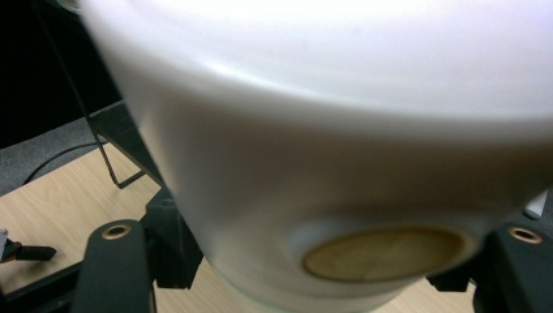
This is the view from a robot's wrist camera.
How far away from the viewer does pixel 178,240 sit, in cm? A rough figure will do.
8 centimeters

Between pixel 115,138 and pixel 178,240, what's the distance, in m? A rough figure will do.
0.36 meters

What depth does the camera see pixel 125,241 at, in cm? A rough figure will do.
6 centimeters

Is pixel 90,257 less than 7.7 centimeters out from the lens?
Yes

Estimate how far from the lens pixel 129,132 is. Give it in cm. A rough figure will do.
39 centimeters

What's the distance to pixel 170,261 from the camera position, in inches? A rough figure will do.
3 inches

